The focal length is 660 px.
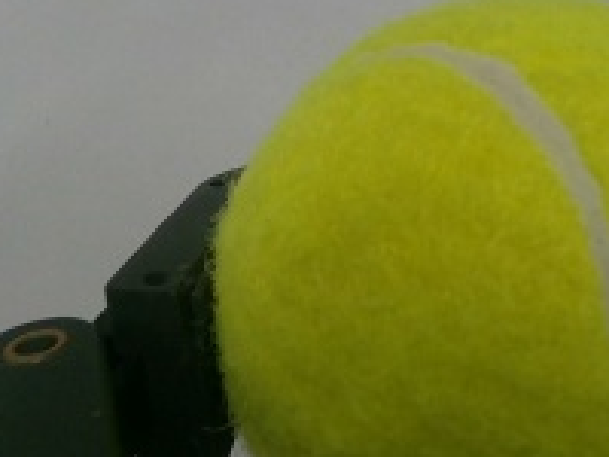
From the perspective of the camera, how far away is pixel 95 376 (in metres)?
0.070

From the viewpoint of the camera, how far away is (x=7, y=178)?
177 millimetres

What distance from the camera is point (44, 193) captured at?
177 mm

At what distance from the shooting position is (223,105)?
18.4 centimetres

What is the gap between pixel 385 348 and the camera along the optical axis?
1.69 inches

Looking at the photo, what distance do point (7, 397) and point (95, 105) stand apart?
0.417ft

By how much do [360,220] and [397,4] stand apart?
0.166 metres

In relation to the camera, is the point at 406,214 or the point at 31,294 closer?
the point at 406,214

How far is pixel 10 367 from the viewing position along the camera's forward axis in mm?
73

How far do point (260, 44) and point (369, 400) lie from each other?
0.159 m

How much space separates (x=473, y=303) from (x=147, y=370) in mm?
48

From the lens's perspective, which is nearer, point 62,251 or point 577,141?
point 577,141

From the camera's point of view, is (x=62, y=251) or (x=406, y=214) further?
(x=62, y=251)

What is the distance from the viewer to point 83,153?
18.0cm

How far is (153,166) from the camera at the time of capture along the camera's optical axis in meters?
0.179

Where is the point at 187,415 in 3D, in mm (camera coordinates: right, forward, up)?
(-12, 78, -21)

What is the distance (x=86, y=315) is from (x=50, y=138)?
46mm

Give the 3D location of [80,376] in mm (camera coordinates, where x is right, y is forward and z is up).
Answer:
(-21, 70, -14)

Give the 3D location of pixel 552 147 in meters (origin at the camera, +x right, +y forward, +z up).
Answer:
(0.016, 0.040, 0.005)

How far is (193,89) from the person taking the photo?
185 mm

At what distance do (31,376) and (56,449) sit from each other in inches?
0.50
